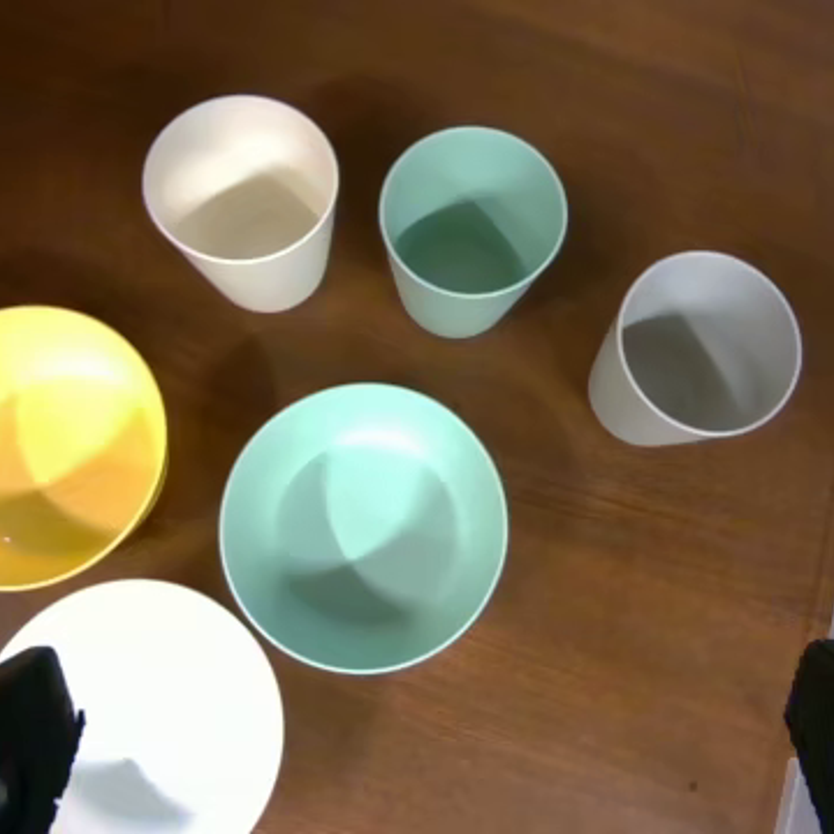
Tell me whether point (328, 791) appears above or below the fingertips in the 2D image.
Below.
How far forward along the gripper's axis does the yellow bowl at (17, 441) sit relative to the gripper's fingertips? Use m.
0.243
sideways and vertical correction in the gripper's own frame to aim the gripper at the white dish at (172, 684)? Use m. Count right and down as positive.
[-0.118, 0.180]
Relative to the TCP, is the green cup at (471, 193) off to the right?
Yes.
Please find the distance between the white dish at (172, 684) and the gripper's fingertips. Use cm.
27.8
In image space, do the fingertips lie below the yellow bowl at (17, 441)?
Yes.
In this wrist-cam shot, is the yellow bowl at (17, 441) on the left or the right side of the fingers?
left
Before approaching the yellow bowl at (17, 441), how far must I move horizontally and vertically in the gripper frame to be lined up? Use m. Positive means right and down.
[-0.201, 0.094]
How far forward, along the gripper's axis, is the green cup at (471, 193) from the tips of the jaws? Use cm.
29.8
